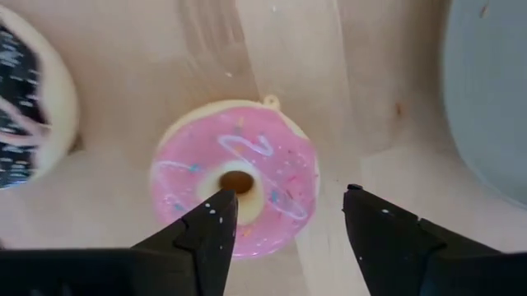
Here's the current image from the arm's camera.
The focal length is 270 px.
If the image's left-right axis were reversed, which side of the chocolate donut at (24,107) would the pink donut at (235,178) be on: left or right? Left.
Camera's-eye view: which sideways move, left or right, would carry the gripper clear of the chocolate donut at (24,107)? Right.
